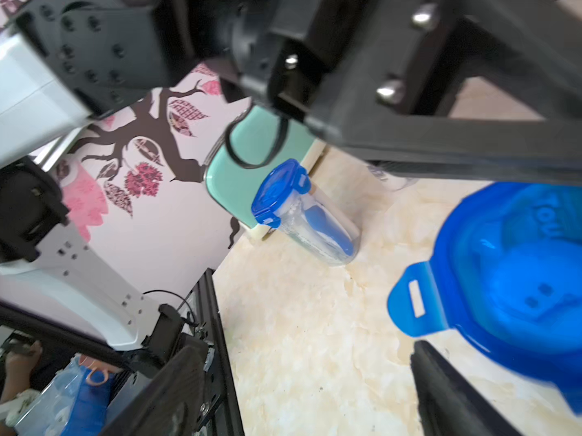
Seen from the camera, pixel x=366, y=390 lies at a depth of 280 millimetres.
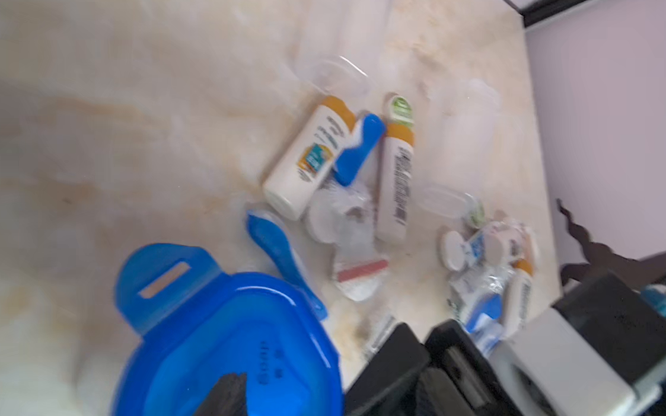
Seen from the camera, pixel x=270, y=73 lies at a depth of 349 millimetres.
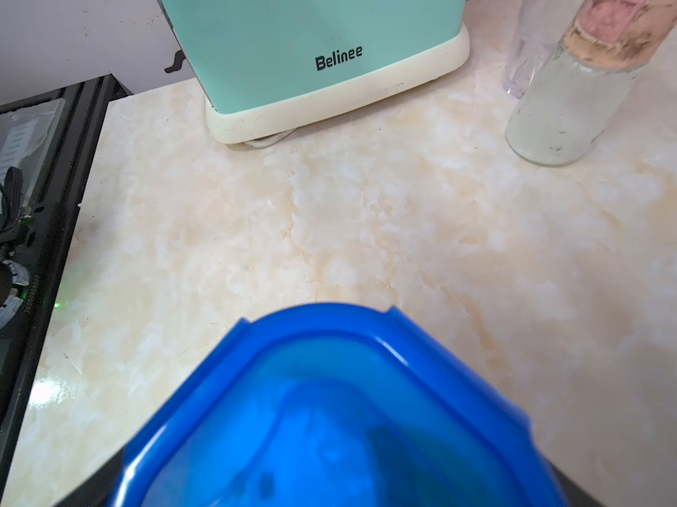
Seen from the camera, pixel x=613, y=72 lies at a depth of 183 millimetres.
